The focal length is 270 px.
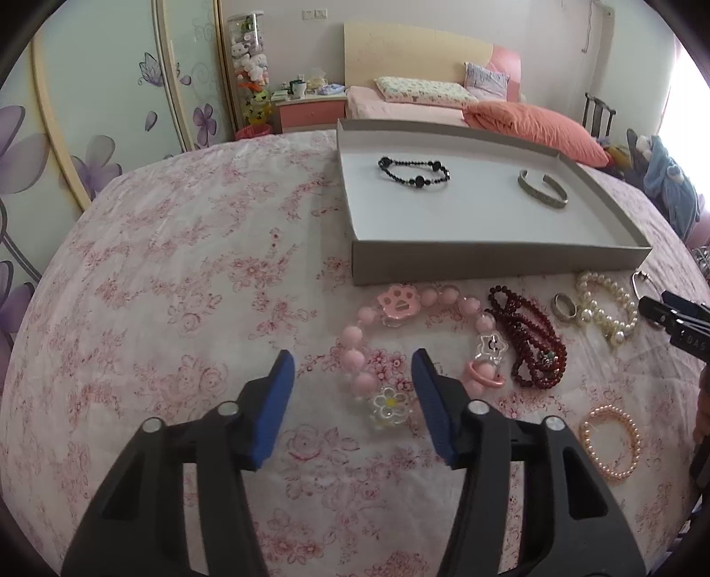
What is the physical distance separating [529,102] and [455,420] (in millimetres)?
2919

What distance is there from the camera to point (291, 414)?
11.5 centimetres

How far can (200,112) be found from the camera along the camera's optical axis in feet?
3.804

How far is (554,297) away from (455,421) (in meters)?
0.139

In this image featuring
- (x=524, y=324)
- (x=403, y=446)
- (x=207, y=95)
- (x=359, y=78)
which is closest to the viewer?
(x=403, y=446)

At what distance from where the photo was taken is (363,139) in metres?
0.271

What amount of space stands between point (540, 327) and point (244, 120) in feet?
7.285

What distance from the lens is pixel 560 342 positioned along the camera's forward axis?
0.131m

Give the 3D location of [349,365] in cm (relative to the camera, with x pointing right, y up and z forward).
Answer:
(-0.2, -3.6, 12.6)

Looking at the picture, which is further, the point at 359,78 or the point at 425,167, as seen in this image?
the point at 359,78

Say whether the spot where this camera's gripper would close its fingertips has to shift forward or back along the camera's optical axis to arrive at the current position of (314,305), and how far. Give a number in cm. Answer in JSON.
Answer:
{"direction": "forward", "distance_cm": 2.2}

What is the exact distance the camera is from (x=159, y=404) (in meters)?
0.110

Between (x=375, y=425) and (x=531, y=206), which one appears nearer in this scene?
(x=375, y=425)

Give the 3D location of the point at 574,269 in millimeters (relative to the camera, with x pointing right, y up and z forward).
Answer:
(176, 16, 164)

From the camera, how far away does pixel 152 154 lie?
2.714ft

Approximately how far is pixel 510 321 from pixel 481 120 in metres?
1.479

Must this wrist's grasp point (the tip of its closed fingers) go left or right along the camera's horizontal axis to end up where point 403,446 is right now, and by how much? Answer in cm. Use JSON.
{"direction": "right", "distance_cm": 2.2}

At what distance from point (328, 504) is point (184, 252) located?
0.630ft

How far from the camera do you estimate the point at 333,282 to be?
16.2 centimetres

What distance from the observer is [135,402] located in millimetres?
108

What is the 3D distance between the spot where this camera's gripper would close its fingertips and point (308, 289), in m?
0.052

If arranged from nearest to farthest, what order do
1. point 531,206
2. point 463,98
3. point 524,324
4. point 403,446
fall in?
point 403,446
point 524,324
point 531,206
point 463,98

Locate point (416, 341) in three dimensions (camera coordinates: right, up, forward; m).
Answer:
(0.033, -0.027, 0.139)

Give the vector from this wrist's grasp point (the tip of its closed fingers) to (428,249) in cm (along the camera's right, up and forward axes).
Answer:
(3.9, 5.6, 0.8)

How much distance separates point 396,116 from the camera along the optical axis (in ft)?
3.933

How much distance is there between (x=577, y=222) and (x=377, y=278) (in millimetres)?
246
